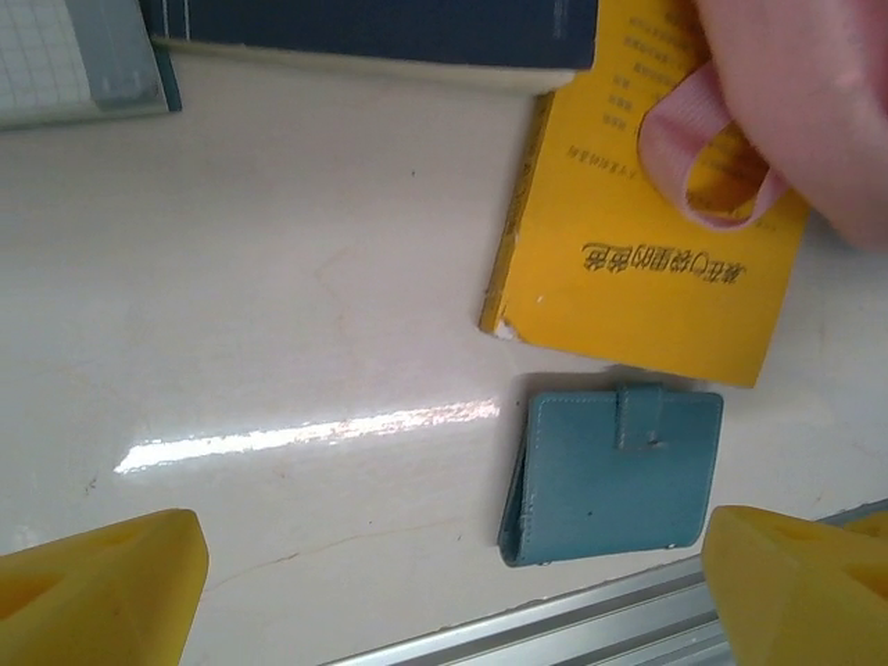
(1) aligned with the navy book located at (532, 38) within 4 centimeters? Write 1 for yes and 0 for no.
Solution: 0
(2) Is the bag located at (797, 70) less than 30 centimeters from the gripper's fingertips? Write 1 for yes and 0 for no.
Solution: 1
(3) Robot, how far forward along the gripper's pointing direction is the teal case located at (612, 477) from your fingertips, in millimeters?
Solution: About 118 millimeters.
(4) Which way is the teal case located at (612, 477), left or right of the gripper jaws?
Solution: Right.
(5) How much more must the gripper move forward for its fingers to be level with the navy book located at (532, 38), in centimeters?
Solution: About 12.7 centimeters.
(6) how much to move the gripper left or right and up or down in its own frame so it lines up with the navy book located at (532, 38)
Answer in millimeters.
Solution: 25 millimeters to the right, 82 millimeters up.
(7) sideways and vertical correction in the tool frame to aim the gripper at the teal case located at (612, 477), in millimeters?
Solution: 71 millimeters to the right, 88 millimeters down.
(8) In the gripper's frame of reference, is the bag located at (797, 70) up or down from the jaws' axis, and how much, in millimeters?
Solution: 73 millimeters up.
